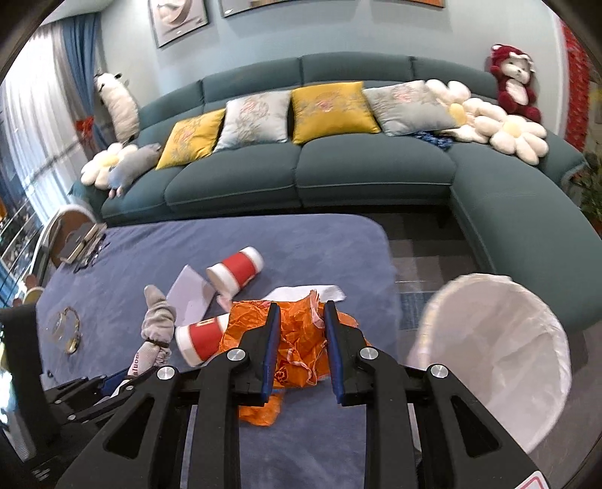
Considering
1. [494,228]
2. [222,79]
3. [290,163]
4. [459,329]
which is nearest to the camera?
[459,329]

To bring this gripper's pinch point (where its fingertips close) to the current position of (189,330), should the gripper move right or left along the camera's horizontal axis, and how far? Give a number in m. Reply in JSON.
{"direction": "left", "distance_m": 0.161}

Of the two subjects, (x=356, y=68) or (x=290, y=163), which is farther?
(x=356, y=68)

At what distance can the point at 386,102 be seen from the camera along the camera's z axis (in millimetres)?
967

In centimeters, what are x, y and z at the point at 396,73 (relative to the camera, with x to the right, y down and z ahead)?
(58.7, -111.6, 104.8)

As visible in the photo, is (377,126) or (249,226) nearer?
(249,226)

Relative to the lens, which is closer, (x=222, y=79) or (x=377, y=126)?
(x=377, y=126)

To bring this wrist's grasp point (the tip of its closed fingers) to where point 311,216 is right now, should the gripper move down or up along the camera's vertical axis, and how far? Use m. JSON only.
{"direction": "up", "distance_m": 0.122}

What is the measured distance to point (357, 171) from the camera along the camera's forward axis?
87.9 centimetres

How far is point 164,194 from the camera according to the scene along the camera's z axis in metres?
1.06

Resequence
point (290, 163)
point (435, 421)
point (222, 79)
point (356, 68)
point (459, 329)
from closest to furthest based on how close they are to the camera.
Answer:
1. point (435, 421)
2. point (459, 329)
3. point (290, 163)
4. point (356, 68)
5. point (222, 79)

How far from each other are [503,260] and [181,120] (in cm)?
190.9

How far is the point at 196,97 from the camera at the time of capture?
128.1 centimetres

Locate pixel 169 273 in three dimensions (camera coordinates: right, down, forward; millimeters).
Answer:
(-305, 48, 473)

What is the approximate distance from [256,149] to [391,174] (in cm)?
66.1

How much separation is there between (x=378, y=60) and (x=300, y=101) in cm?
60.0

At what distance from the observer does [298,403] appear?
0.26 metres

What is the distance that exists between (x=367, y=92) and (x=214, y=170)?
36.91 inches

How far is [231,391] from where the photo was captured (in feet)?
0.20

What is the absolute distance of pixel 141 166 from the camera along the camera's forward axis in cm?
118.5

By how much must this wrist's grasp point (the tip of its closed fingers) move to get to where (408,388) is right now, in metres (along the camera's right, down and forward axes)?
(0.035, 0.010, -0.065)

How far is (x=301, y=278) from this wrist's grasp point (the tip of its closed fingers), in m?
0.29

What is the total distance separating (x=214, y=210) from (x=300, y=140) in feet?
1.82

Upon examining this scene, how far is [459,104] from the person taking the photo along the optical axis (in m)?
0.96

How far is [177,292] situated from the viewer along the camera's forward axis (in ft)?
1.15

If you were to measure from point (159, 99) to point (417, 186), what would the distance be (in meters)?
1.94

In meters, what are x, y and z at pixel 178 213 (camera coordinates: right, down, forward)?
(-0.654, -0.210, 1.100)
